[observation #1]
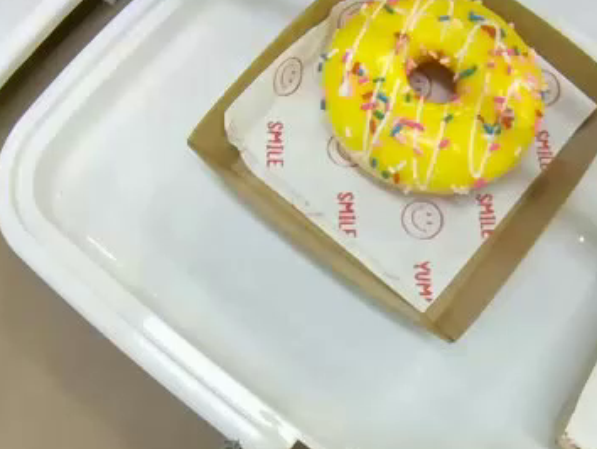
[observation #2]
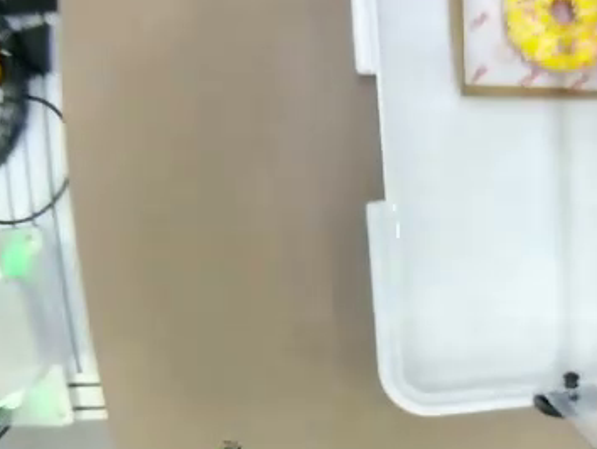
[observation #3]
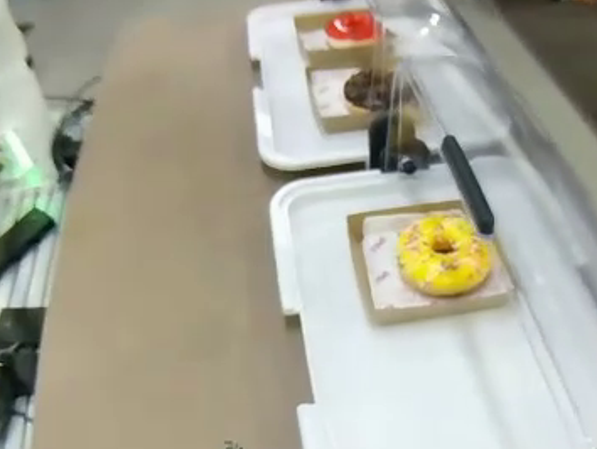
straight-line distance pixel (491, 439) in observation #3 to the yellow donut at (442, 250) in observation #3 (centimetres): 20.3
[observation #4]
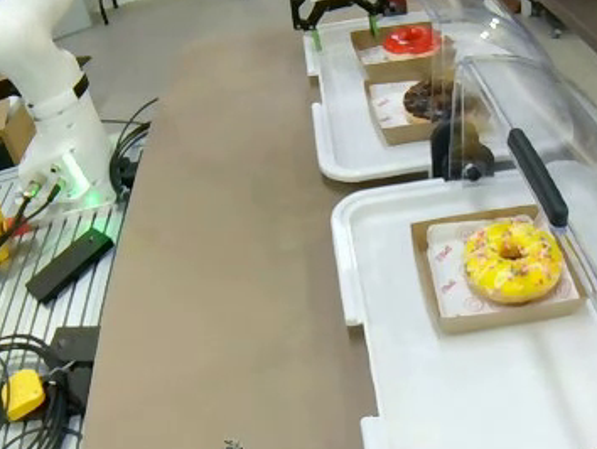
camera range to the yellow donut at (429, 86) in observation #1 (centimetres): 25.7
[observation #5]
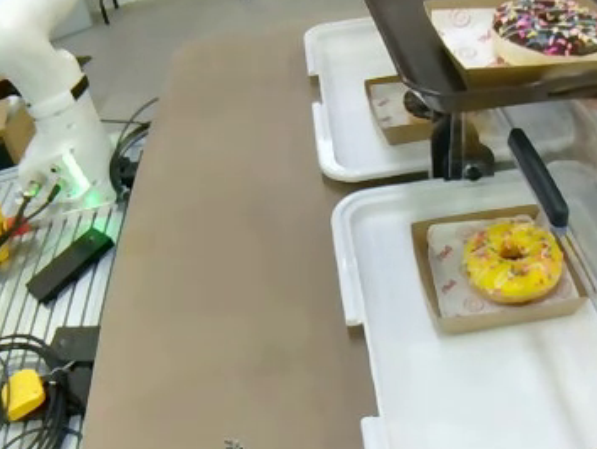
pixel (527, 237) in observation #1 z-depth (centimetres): 23.0
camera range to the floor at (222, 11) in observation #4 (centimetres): 357.9
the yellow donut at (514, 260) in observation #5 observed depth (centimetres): 53.1
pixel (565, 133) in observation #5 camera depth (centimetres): 41.7
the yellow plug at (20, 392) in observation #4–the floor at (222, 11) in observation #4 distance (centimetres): 323.7
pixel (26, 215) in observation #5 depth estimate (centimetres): 98.9
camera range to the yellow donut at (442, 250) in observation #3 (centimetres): 59.5
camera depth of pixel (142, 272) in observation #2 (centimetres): 51.5
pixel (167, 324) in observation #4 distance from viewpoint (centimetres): 59.9
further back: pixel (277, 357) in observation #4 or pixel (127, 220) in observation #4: pixel (127, 220) in observation #4
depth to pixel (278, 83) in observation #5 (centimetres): 93.7
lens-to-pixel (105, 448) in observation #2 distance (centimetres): 156.5
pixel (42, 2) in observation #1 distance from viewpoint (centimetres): 27.8
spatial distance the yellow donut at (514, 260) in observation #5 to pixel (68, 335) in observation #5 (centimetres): 59.6
